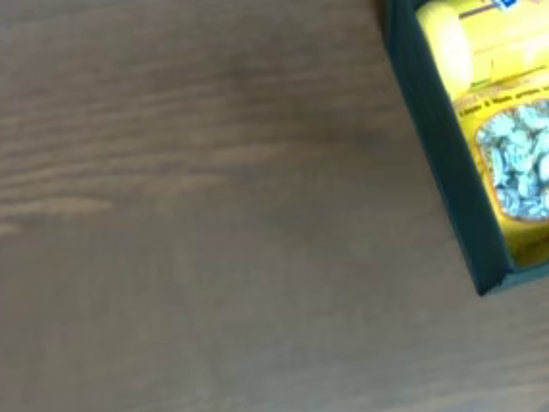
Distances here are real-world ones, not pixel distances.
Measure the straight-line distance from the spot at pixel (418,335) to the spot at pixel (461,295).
~3.7 cm
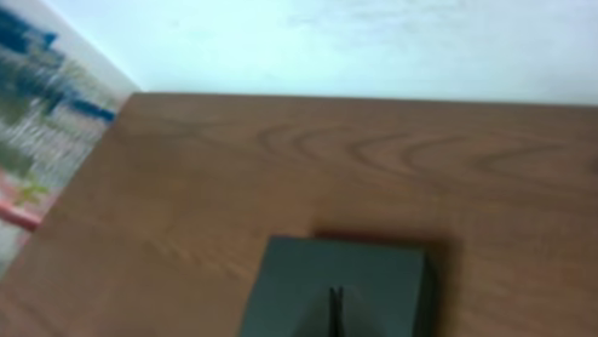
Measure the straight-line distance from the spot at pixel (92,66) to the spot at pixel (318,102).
~65.5 cm
